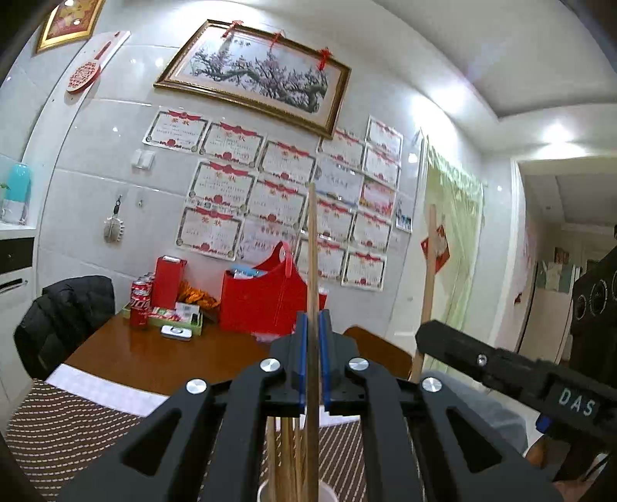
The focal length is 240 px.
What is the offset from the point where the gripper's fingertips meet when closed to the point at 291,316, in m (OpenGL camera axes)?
(-0.074, -0.191, -0.770)

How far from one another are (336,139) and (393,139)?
434mm

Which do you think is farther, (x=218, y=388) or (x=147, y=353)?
(x=147, y=353)

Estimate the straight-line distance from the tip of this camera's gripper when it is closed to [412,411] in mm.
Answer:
79

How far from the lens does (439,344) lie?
0.10 metres

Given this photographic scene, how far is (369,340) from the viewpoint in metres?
0.97

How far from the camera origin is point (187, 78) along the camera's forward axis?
79.9 centimetres

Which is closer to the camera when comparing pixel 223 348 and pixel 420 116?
pixel 223 348

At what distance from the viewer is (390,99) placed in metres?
1.29

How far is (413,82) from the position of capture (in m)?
1.35

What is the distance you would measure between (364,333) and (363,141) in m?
1.02

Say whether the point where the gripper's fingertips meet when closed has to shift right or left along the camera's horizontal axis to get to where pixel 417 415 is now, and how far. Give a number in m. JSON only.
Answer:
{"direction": "right", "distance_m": 0.034}

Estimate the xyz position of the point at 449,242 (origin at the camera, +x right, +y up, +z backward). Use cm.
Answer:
(114.8, 12.4, -173.1)

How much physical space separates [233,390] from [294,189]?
1085 millimetres

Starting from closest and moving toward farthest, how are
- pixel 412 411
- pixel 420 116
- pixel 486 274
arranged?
pixel 412 411, pixel 420 116, pixel 486 274

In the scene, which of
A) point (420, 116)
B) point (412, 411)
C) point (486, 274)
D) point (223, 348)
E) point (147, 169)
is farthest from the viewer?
point (486, 274)

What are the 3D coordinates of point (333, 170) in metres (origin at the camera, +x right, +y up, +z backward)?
(0.115, 0.447, -1.156)

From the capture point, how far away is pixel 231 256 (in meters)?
0.99

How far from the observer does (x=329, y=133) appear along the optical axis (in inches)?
43.53

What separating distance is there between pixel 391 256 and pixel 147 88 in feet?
5.41

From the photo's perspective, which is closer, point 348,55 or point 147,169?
point 147,169

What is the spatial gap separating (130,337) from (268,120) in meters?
1.06

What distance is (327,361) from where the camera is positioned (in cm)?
7.8

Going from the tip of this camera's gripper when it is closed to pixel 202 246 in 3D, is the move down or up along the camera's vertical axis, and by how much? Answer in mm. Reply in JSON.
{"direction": "up", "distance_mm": 80}

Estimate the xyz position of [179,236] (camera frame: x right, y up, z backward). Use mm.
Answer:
(-556, 91, -892)

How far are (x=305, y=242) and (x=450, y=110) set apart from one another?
5.762 feet

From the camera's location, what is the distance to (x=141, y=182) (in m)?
0.80
